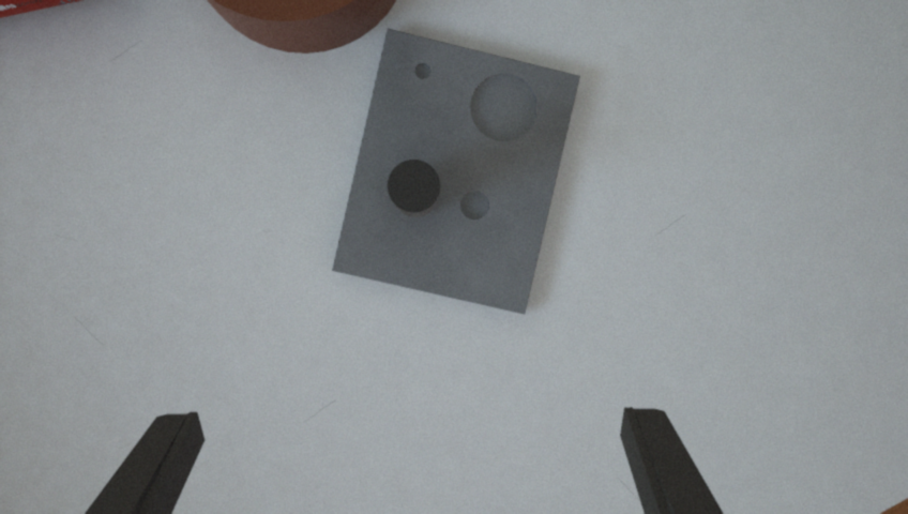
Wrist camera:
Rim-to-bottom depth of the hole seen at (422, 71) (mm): 3 mm
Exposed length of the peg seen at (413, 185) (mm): 54 mm
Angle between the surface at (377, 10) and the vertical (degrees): 0°
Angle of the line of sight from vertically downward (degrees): 3°
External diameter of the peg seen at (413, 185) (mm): 22 mm
